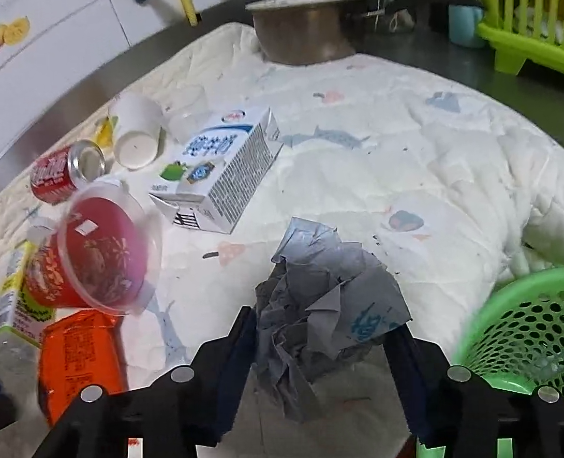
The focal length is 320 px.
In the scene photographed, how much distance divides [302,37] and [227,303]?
14.30 inches

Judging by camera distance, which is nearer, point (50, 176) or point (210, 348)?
point (210, 348)

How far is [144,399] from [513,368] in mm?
446

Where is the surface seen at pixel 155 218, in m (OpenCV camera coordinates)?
(-0.115, -0.010, 0.272)

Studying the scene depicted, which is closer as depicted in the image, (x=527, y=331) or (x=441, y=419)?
(x=441, y=419)

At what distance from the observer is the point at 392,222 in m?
0.198

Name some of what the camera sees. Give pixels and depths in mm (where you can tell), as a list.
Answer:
- milk carton [225, 172]: 215 mm
- metal pot [302, 27]: 365 mm
- quilted cream cloth [421, 172]: 219 mm
- crumpled grey paper wad [323, 302]

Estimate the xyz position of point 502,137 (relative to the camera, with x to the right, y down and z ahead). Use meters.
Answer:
(0.186, -0.080, 0.217)

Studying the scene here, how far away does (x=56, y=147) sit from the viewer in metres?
0.373

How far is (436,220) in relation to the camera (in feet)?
0.620

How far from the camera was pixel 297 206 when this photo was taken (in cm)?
23.1

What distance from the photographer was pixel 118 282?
202 mm

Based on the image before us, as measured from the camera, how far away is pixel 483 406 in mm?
57

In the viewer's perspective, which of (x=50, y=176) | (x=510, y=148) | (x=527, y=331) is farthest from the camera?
(x=50, y=176)

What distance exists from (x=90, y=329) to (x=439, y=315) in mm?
223

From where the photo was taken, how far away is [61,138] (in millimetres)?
376

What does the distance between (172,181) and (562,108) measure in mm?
416

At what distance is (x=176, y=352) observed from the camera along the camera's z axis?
181 millimetres
